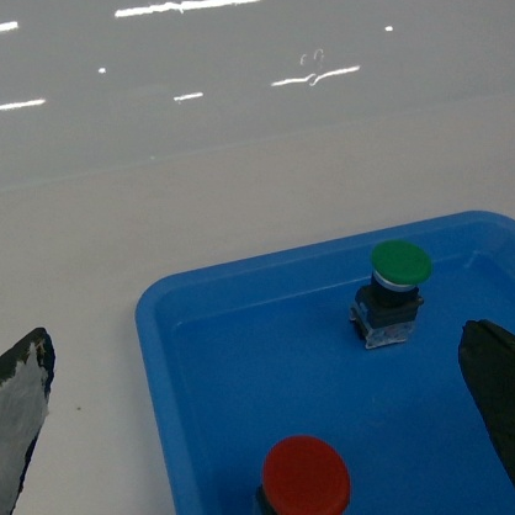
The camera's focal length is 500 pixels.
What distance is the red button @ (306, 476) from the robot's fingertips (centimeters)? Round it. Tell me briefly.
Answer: Distance from the fingertips to the red button @ (306, 476): 14 cm.
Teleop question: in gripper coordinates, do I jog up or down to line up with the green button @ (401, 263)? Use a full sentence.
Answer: In the gripper's own frame, the vertical direction toward the green button @ (401, 263) is down.
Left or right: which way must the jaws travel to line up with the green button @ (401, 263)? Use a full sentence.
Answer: The lateral correction needed for the green button @ (401, 263) is to the right.
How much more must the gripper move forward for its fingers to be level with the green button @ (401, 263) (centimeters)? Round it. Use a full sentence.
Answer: The fingertips would draw even with the green button @ (401, 263) after a forward move of 18 cm.
